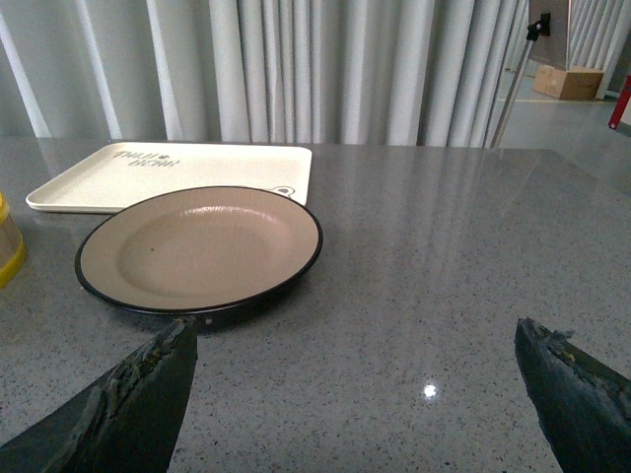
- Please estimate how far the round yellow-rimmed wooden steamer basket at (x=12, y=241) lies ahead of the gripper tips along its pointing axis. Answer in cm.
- around 26.9 cm
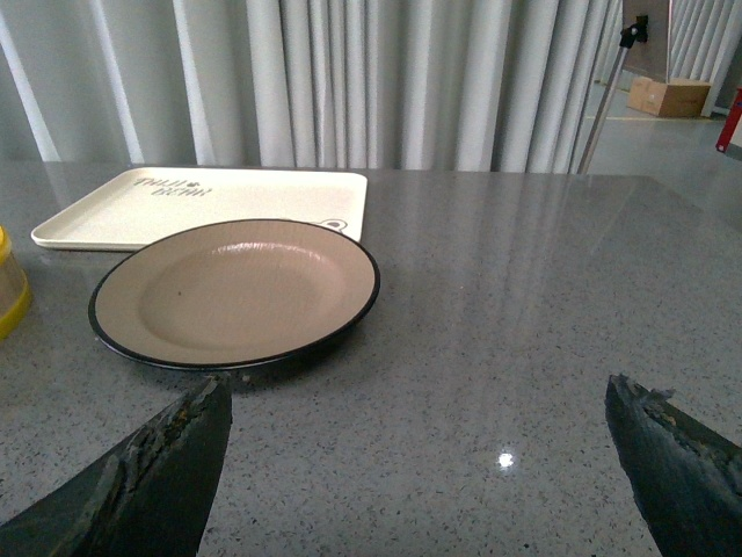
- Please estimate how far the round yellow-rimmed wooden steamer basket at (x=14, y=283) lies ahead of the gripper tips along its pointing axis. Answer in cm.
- around 26.9 cm
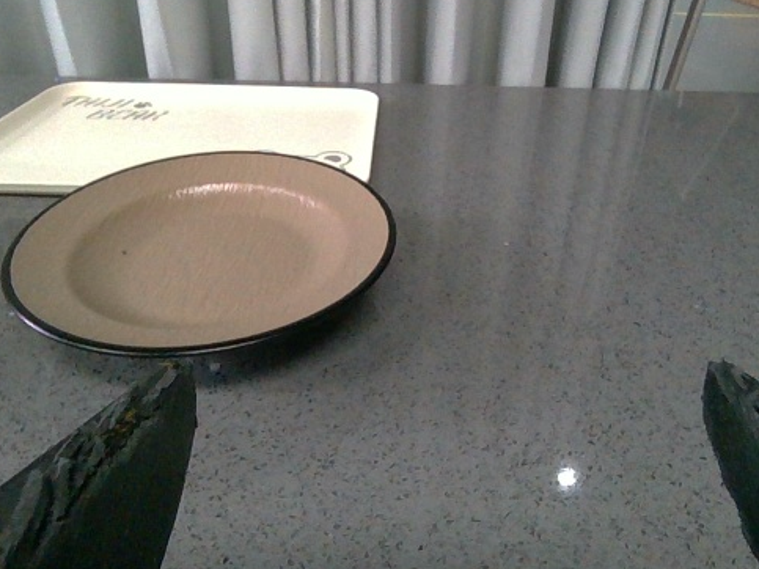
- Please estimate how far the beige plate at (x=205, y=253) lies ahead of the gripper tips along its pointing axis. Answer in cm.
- around 27.8 cm
